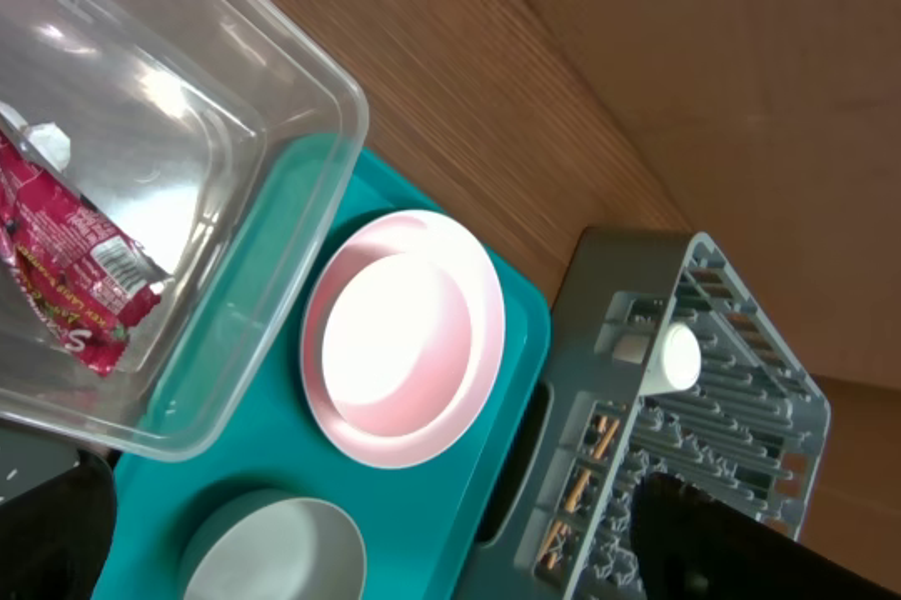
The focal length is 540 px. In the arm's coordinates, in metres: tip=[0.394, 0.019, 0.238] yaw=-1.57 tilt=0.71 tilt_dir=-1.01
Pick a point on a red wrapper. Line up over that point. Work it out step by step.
Red wrapper: at (79, 264)
Where the gripper would land: (118, 330)
Gap right in the picture: about -0.015 m
Gap up in the picture: about 0.033 m
Picture right, in the arm's axes = (cos(yaw), sin(yaw)) = (cos(-1.57), sin(-1.57)) = (0.001, -1.000)
Picture up, in the arm's axes = (-sin(yaw), cos(yaw)) = (1.000, 0.001)
Move = gap right * picture right + gap up * picture up = -0.015 * (0.001, -1.000) + 0.033 * (1.000, 0.001) = (0.033, 0.015) m
Goal = tip + move = (0.394, 0.019) + (0.033, 0.015) = (0.427, 0.034) m
Length of the move = sqrt(0.033^2 + 0.015^2) = 0.036 m
Already lined up (within 0.02 m)? 0.036 >= 0.02, so no
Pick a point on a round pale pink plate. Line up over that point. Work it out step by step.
Round pale pink plate: at (409, 232)
Where the gripper would land: (118, 330)
Gap right in the picture: about 0.195 m
Gap up in the picture: about 0.052 m
Picture right, in the arm's axes = (cos(yaw), sin(yaw)) = (cos(-1.57), sin(-1.57)) = (0.001, -1.000)
Picture up, in the arm's axes = (-sin(yaw), cos(yaw)) = (1.000, 0.001)
Move = gap right * picture right + gap up * picture up = 0.195 * (0.001, -1.000) + 0.052 * (1.000, 0.001) = (0.052, -0.195) m
Goal = tip + move = (0.394, 0.019) + (0.052, -0.195) = (0.446, -0.176) m
Length of the move = sqrt(0.052^2 + (-0.195)^2) = 0.202 m
Already lined up (within 0.02 m)? 0.202 >= 0.02, so no
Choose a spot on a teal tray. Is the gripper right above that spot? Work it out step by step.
Teal tray: at (416, 507)
Where the gripper would land: (118, 330)
Gap right in the picture: about 0.220 m
Gap up in the picture: about -0.167 m
Picture right, in the arm's axes = (cos(yaw), sin(yaw)) = (cos(-1.57), sin(-1.57)) = (0.001, -1.000)
Picture up, in the arm's axes = (-sin(yaw), cos(yaw)) = (1.000, 0.001)
Move = gap right * picture right + gap up * picture up = 0.220 * (0.001, -1.000) + (-0.167) * (1.000, 0.001) = (-0.167, -0.220) m
Goal = tip + move = (0.394, 0.019) + (-0.167, -0.220) = (0.227, -0.201) m
Length of the move = sqrt((-0.167)^2 + (-0.220)^2) = 0.276 m
Lined up (within 0.02 m)? 0.276 >= 0.02, so no
